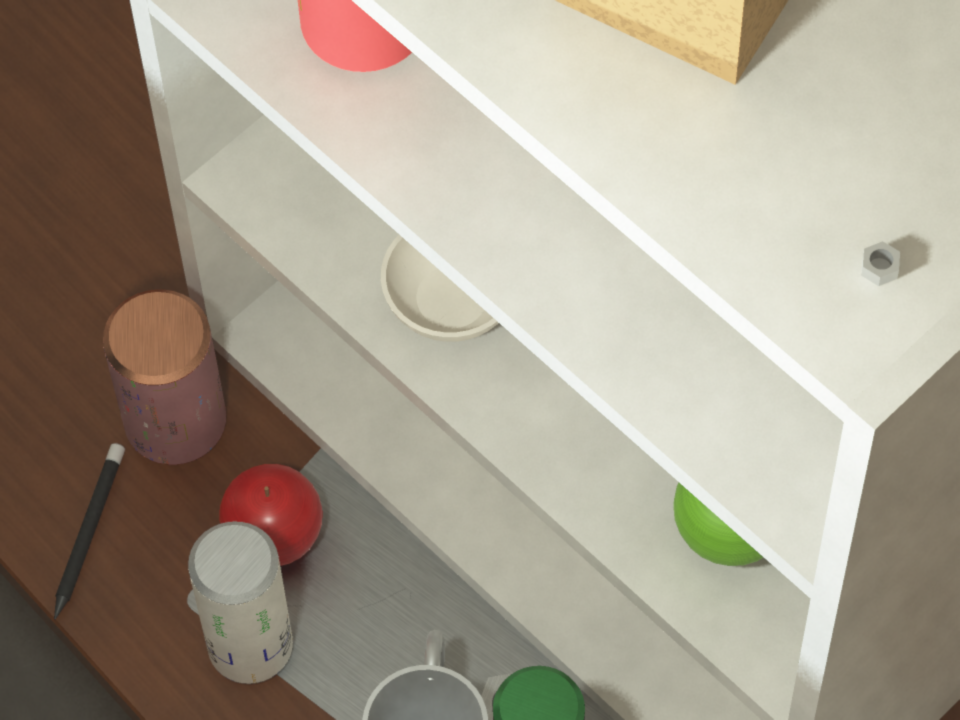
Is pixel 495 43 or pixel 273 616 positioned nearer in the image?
pixel 495 43

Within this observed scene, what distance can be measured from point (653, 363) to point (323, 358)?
0.490 metres

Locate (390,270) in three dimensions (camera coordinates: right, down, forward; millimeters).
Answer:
(-52, -52, 1892)

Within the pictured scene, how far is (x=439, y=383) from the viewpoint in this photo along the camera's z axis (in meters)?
1.885

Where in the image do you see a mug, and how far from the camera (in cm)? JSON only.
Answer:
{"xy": [426, 691], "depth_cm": 196.6}

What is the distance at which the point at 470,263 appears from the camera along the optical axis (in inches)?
66.67

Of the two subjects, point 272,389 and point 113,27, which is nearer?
point 272,389

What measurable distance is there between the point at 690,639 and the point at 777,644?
48 mm

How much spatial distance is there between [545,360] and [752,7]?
0.281 meters

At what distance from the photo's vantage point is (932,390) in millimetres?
1455

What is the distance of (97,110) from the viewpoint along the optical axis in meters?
2.224

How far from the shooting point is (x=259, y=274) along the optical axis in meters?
2.116

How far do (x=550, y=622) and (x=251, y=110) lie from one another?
0.367m

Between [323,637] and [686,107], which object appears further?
[323,637]

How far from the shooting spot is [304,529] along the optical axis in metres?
2.030

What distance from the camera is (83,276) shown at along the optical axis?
2.166 metres

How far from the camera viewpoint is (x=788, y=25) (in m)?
1.521

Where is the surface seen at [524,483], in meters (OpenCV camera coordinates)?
(0.025, 0.070, 1.855)
